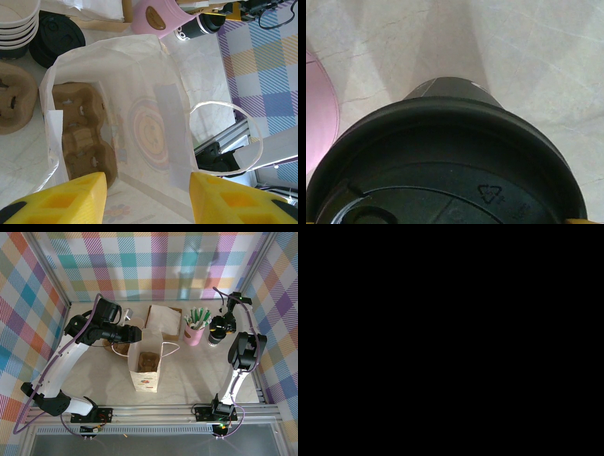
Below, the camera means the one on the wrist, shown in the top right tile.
quick q: pixel x=430, y=205 under 20 centimeters from the cam? True or false? -> true
From the camera, how far is pixel x=519, y=110? -> Pixel x=519, y=110 sits about 19.6 centimeters away.
the depth at pixel x=434, y=68? -> 19.0 centimeters.
Which is farther out, pixel x=535, y=169 or pixel x=588, y=110? -> Looks like pixel x=588, y=110.
